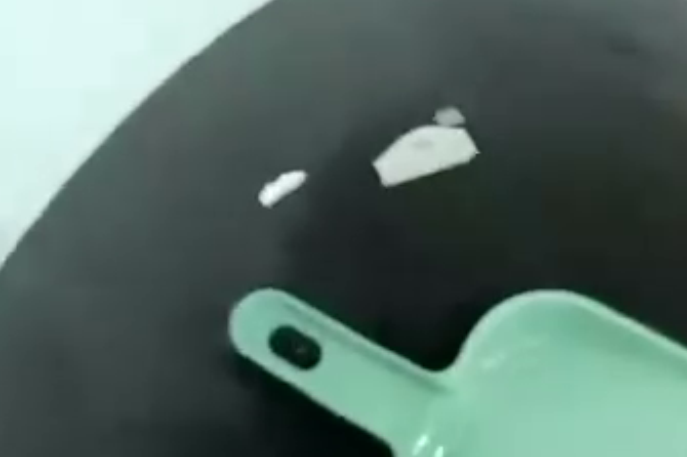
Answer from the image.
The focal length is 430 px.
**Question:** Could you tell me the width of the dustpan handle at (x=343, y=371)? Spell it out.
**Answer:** three centimetres

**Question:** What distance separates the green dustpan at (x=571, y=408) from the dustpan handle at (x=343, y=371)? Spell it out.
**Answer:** nine centimetres

